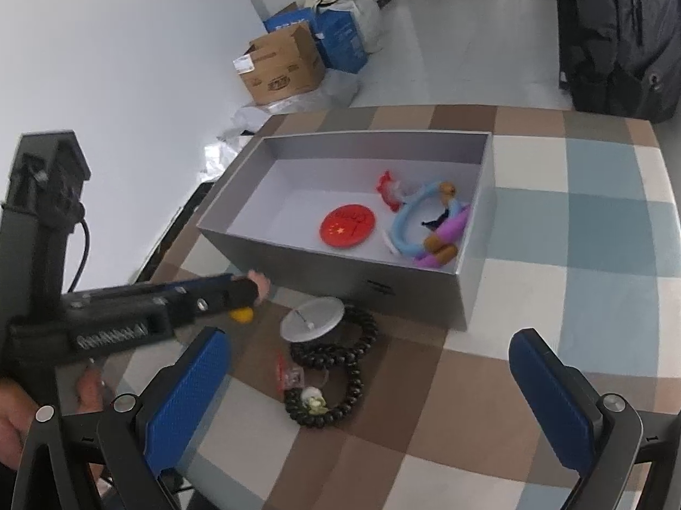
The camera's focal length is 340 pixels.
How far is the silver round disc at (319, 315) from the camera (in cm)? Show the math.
Physical size ≈ 4.2 cm
Edge pixels: (281, 335), (343, 304)
Apparent size = √((343 − 281)² + (335 − 304)²) = 69 px
Distance = focal length × physical size / apparent size = 340 × 4.2 / 69 = 20.7 cm
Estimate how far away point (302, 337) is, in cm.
18.1
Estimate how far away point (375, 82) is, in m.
1.260
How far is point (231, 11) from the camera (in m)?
1.001
